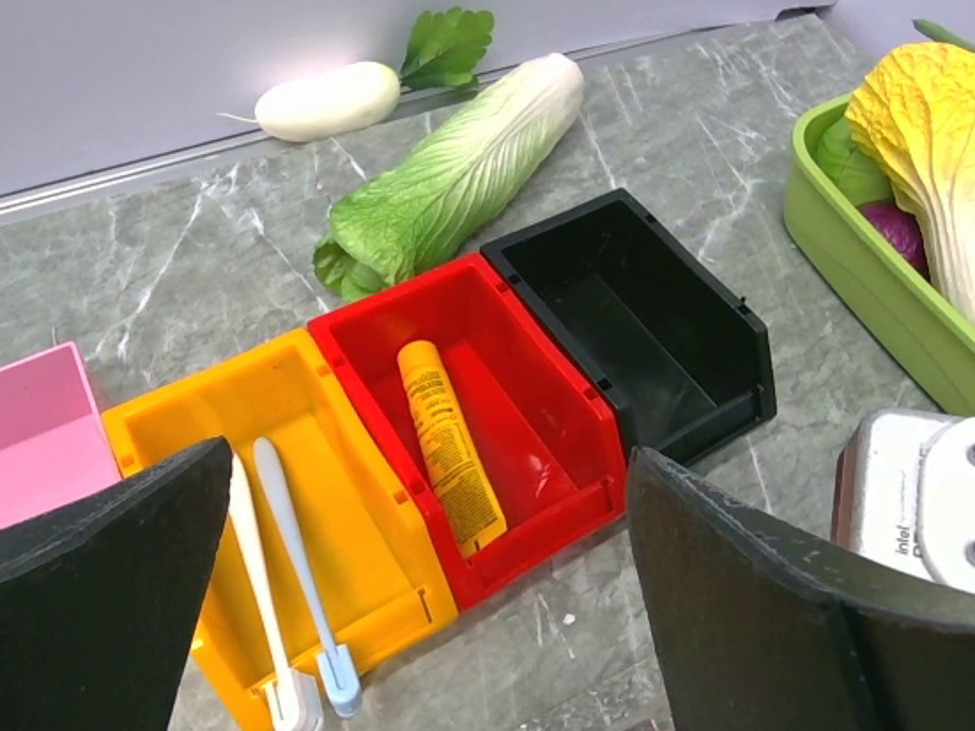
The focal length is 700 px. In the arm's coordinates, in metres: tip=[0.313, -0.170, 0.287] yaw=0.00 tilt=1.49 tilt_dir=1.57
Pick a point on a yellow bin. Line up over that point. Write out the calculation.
Yellow bin: pixel (383, 590)
Going straight down, the gripper lands at: (415, 700)
Offset right in the picture ≈ -0.021 m
Offset up in the picture ≈ 0.056 m
Picture right, in the arm's axes = (cos(yaw), sin(yaw)) = (cos(0.00), sin(0.00)) = (1.000, 0.000)
Picture up, in the arm's axes = (-sin(yaw), cos(yaw)) = (0.000, 1.000)
Move = offset right × picture right + offset up × picture up = -0.021 × (1.000, 0.000) + 0.056 × (0.000, 1.000) = (-0.021, 0.056) m
Goal = tip + move = (0.313, -0.170) + (-0.021, 0.056) = (0.292, -0.114) m
Length of the move = √((-0.021)² + 0.056²) = 0.060 m
Lined up to begin with (within 0.02 m)? 0.060 ≥ 0.02, so no
